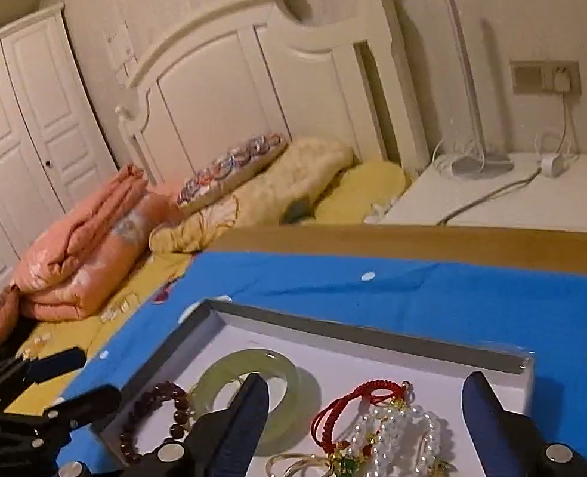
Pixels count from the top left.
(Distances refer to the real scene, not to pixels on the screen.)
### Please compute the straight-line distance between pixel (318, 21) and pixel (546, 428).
That's roughly 111.5 cm.

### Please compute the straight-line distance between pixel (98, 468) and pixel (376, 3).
That's roughly 100.5 cm.

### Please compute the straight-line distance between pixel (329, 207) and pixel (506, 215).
That's roughly 44.3 cm.

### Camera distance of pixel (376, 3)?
Estimated at 76.7 cm.

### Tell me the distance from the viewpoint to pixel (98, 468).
Looks like 24.4 cm.

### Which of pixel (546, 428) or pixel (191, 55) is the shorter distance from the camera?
That's pixel (546, 428).

